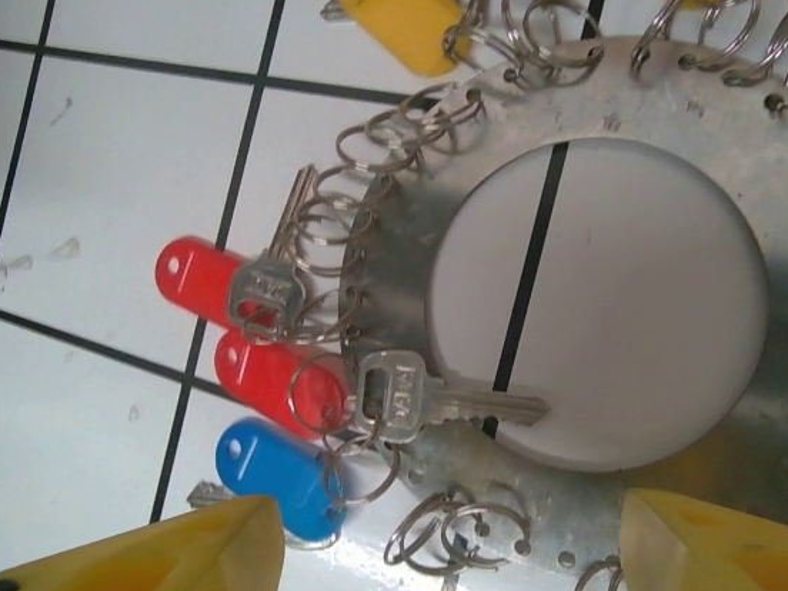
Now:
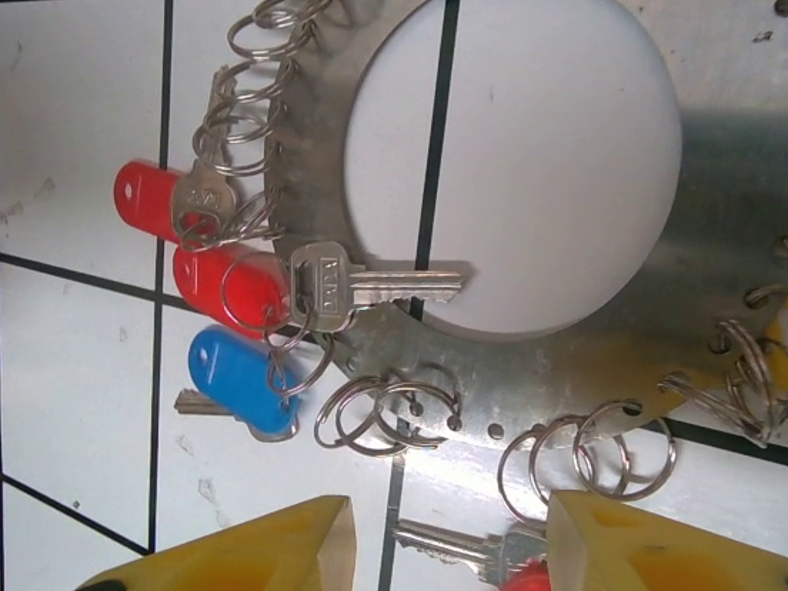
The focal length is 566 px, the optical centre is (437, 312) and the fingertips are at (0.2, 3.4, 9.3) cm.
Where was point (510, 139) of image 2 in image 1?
[604, 282]
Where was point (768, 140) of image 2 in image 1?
out of view
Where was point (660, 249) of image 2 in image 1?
[744, 402]
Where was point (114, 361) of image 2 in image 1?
[117, 441]
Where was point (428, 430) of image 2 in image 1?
[490, 551]
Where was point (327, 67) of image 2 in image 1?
[426, 188]
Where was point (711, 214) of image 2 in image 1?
out of view
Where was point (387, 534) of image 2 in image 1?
out of view
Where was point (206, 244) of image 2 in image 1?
[271, 338]
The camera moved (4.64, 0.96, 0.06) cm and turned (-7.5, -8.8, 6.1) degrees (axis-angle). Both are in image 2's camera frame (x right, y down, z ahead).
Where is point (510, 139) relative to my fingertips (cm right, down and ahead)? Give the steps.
Same point in image 1: (604, 282)
Lens distortion: small
Without the rotation = (604, 282) rotated by (7.5, 8.8, -6.1) degrees = (699, 179)
Shift in x = 699 - 510 = 189 px
Pixels from centre = 699 - 437 = 262 px
Depth = (focal length * move right - pixels from centre * move ahead) / shift = (566 * 4.64 - 262 * 0.06) / 189 = (2626.24 - 15.72) / 189 = 2610.52 / 189 = 13.8 cm
Right of the camera = (x - centre x) * depth / focal length = (510 - 437) * 13.8 / 566 = 1.8 cm
Down from the camera = (y - centre y) * depth / focal length = (139 - 312) * 13.8 / 566 = -4.2 cm
Offset = (right, down, depth) - fingertips = (1.8, -4.2, 13.8) - (0.2, 3.4, 9.3) = (1.6, -7.6, 4.5) cm
Between the fingers? no
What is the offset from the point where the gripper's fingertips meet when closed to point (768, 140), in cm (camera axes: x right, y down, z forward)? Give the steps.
Same point in image 1: out of view, so can't triangulate
Estimated depth: about 11.2 cm
Right of the camera = (x - centre x) * depth / focal length = (768 - 437) * 11.2 / 566 = 6.5 cm
Down from the camera = (y - centre y) * depth / focal length = (140 - 312) * 11.2 / 566 = -3.4 cm
Offset = (right, down, depth) - fingertips = (6.5, -3.4, 11.2) - (0.2, 3.4, 9.3) = (6.3, -6.8, 1.9) cm
Between the fingers? no
